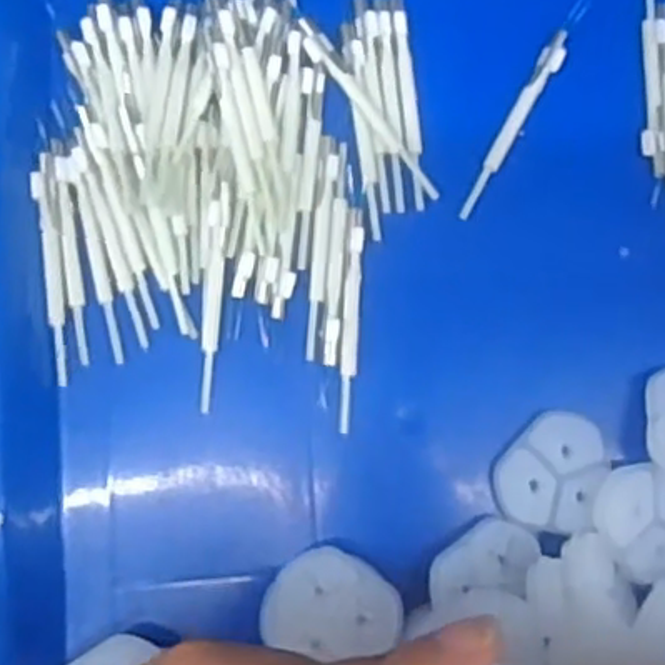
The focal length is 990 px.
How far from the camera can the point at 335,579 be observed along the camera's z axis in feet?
0.959

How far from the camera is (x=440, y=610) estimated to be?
0.934 ft

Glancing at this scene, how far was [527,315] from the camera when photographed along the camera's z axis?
1.026ft

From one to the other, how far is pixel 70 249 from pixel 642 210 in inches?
7.13

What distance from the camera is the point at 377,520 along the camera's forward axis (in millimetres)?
301

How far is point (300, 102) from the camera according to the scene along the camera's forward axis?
1.024 ft

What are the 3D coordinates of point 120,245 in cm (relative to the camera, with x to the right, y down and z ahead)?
(-6.4, -2.7, 31.0)

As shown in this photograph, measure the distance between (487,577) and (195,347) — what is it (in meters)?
0.112

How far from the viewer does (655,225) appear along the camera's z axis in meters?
0.313

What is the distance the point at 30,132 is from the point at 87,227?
0.033m

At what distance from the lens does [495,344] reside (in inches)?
12.26

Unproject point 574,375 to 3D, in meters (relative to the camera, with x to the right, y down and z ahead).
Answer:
(0.077, 0.014, 0.310)

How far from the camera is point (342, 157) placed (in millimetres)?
311

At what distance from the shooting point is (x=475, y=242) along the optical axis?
313 mm

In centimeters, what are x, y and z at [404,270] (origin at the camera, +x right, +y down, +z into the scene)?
(2.3, -2.0, 31.1)

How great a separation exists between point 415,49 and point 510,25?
0.033 m

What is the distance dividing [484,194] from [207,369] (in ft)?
0.338
